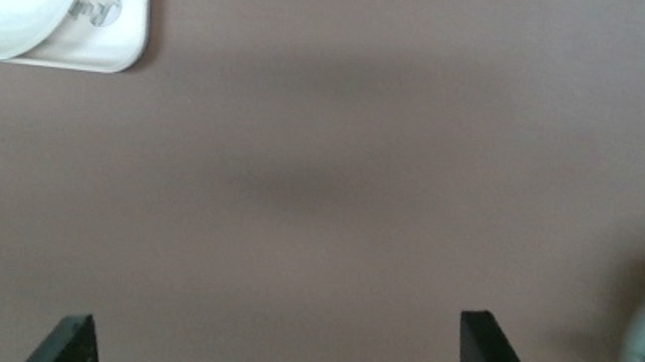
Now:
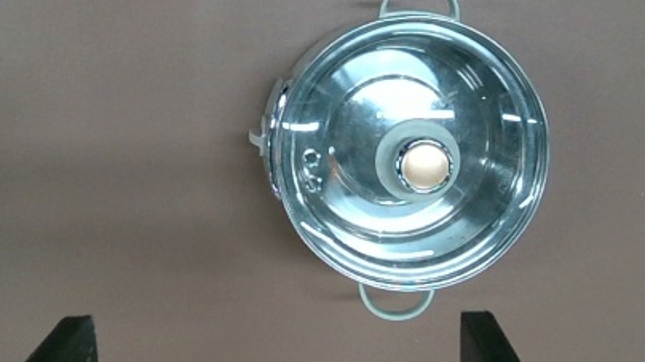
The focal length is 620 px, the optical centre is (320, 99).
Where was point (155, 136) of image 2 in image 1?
[438, 317]
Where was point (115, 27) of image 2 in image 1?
[394, 155]
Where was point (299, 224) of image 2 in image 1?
out of view
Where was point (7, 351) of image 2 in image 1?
out of view
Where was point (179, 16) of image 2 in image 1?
[492, 147]
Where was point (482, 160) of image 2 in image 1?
out of view
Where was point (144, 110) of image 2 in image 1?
[425, 278]
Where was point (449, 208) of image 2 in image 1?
out of view
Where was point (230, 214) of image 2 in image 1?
out of view
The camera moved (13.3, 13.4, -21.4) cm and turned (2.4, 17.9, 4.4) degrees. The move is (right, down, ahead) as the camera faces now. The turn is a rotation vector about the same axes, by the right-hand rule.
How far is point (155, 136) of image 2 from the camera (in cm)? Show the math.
Match in image 1: (438, 317)
Lens distortion: small
Corrected for the turn = (438, 317) rotated by (-2.4, -17.9, -4.4) degrees = (260, 341)
Parallax in y = 341 - 136 = 205 px
Pixels from centre = 341 - 99 = 242 px
Depth = (focal length · move down - pixels from centre · move ahead) / parallax = (620 · 13.4 - 242 · (-21.4)) / 205 = (8308 - (-5178.8)) / 205 = 13486.8 / 205 = 65.8 cm
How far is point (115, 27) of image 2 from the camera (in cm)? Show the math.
Match in image 1: (394, 155)
Lens distortion: small
Corrected for the turn = (394, 155) rotated by (-2.4, -17.9, -4.4) degrees = (204, 184)
Parallax in y = 184 - 27 = 157 px
Pixels from centre = 184 - 99 = 85 px
Depth = (focal length · move down - pixels from centre · move ahead) / parallax = (620 · 13.4 - 85 · (-21.4)) / 157 = (8308 - (-1819)) / 157 = 10127 / 157 = 64.5 cm
